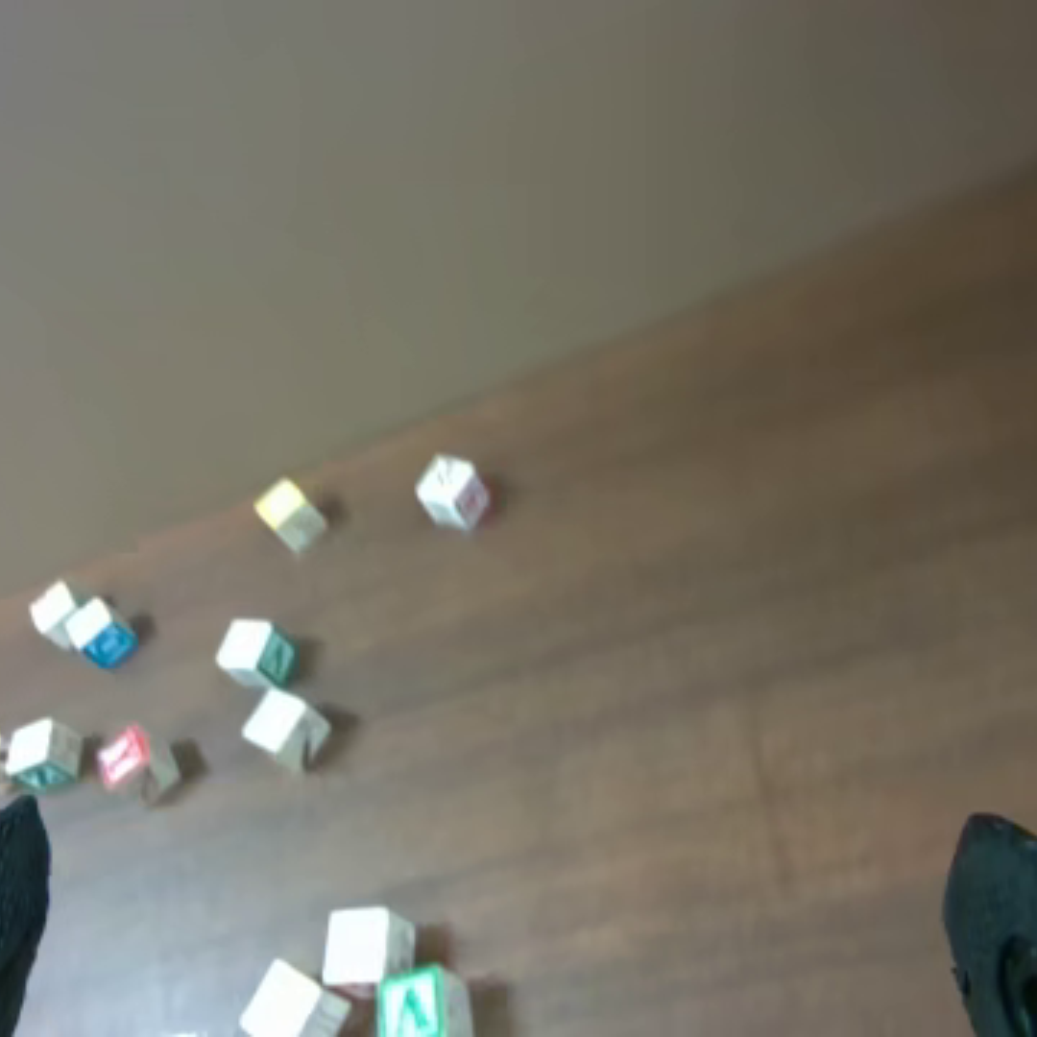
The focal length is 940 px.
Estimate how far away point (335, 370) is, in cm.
63.3
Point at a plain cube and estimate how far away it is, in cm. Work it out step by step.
Position in the image: (286, 730)
Endpoints: (258, 709), (318, 749)
Span in pixels = sqrt((318 - 258)**2 + (749 - 709)**2) = 72 px
Physical span ~ 4.0 cm
Depth = focal length * physical span / span in pixels = 940 * 4.0 / 72 = 52.2 cm
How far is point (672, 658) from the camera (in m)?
0.47
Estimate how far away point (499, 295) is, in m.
0.61
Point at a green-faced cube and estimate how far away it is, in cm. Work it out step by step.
Position in the image: (41, 747)
Endpoints: (40, 791), (48, 719)
Span in pixels = sqrt((48 - 40)**2 + (791 - 719)**2) = 72 px
Physical span ~ 4.6 cm
Depth = focal length * physical span / span in pixels = 940 * 4.6 / 72 = 60.1 cm
